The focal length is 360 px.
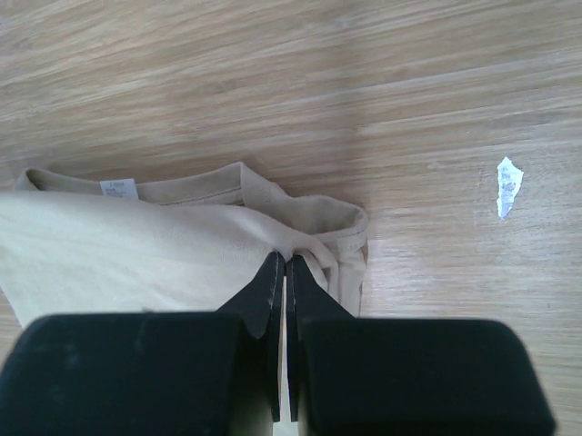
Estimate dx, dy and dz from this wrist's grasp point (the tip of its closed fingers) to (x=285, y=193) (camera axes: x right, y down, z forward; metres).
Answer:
(-0.001, -0.032, 0.052)

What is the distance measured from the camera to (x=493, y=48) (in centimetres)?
15.0

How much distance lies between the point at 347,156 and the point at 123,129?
5.64 inches

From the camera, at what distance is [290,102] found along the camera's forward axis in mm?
185

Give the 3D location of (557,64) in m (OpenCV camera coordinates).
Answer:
(0.109, -0.063, 0.145)

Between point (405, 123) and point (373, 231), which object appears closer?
point (405, 123)

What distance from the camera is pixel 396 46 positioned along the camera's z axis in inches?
6.37

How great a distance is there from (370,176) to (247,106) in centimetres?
7.6

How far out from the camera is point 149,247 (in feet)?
0.653

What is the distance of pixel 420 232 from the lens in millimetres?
185

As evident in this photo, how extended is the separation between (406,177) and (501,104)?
5.2 centimetres

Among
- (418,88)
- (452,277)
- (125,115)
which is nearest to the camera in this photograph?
(418,88)

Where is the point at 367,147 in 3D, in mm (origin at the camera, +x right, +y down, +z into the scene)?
(38, -35, 180)

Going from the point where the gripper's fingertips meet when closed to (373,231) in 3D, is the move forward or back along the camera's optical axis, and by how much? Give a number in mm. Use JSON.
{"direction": "forward", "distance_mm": 44}

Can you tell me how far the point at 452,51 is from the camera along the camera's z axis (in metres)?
0.155

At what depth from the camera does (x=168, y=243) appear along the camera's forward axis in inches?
7.66

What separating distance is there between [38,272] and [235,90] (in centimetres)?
19.9

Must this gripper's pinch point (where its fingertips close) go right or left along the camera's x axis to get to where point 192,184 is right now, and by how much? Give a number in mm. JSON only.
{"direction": "left", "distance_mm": 57}

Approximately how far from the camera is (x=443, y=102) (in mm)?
163

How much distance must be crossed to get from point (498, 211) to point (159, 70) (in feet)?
0.644

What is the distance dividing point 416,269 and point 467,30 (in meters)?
0.116

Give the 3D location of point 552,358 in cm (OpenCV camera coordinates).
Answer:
(13.6, 7.4, 18.4)

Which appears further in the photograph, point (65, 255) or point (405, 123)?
point (65, 255)

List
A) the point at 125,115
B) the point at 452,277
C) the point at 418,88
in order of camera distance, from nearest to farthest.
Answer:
the point at 418,88
the point at 452,277
the point at 125,115

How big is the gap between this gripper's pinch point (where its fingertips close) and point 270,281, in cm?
4.4

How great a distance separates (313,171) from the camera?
0.193 m
